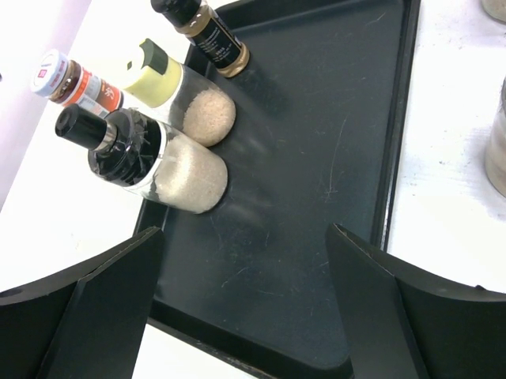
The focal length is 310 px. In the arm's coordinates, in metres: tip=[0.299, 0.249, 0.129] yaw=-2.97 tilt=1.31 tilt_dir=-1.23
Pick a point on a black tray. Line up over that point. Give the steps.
Black tray: at (310, 150)
Spot straight below the gripper: (322, 263)
Gap right in the picture ≈ -0.001 m
Gap up in the picture ≈ 0.095 m
Picture right, in the arm's axes = (cos(yaw), sin(yaw)) = (cos(-2.97), sin(-2.97)) = (-0.985, -0.171)
Picture up, in the arm's axes = (-sin(yaw), cos(yaw)) = (0.171, -0.985)
Move = gap right × picture right + gap up × picture up = -0.001 × (-0.985, -0.171) + 0.095 × (0.171, -0.985) = (0.017, -0.093) m
Target = tip + move = (0.299, 0.249) + (0.017, -0.093) = (0.316, 0.156) m
Length of the move = √(0.017² + (-0.093)²) = 0.095 m
Lined up before moving (within 0.02 m)? 0.095 ≥ 0.02, so no
